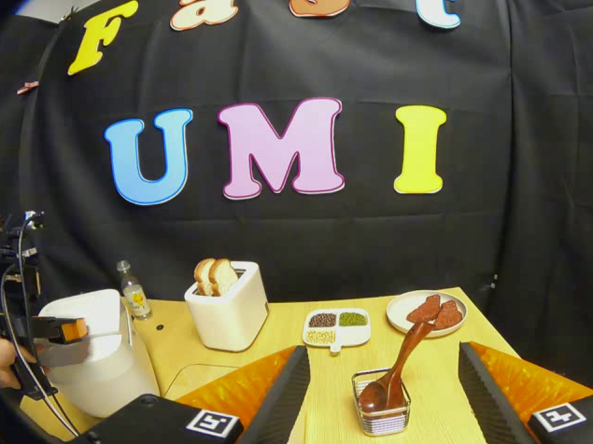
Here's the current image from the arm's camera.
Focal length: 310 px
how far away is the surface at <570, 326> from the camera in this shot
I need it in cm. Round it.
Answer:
56
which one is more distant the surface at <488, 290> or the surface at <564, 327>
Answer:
surface at <488, 290>
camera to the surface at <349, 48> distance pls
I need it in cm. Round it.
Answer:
75
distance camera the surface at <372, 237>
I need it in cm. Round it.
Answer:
88
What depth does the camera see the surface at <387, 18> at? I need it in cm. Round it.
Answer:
71
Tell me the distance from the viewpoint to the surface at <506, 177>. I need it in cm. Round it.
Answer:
80
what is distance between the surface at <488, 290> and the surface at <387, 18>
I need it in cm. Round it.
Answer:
115
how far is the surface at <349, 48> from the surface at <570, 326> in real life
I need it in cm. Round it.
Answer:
119
